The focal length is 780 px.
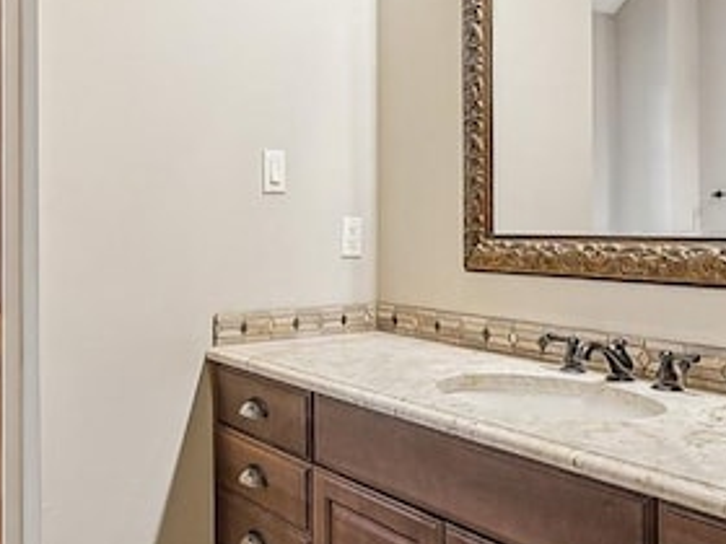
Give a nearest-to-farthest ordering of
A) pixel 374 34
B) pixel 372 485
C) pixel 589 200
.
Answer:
pixel 372 485 → pixel 589 200 → pixel 374 34

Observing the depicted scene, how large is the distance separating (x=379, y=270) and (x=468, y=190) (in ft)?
1.27

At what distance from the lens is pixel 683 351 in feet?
5.20

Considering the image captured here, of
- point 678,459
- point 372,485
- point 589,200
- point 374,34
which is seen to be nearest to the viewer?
point 678,459

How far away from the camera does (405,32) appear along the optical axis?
2093 mm

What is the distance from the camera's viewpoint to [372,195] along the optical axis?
86.3 inches

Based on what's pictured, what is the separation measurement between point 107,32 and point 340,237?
823 millimetres

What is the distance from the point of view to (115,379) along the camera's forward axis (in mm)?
1730

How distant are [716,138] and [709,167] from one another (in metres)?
0.06

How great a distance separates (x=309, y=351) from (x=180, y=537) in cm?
55

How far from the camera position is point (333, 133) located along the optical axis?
208 centimetres

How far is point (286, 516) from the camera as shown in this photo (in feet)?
5.53

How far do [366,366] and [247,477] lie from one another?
38 cm

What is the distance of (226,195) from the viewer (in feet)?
6.17

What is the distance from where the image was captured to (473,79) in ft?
6.29

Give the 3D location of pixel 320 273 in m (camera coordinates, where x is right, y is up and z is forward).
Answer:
(-0.12, 0.00, 2.09)

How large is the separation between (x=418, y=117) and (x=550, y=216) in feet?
1.51

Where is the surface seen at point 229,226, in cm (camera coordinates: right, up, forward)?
(-33, 11, 189)

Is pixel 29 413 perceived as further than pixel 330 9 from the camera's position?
No

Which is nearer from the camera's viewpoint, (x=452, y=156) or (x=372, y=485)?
(x=372, y=485)

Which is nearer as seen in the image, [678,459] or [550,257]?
[678,459]

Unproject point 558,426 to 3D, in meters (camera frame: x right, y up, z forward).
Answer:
(0.28, -0.22, 1.24)

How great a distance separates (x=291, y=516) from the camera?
5.48 feet
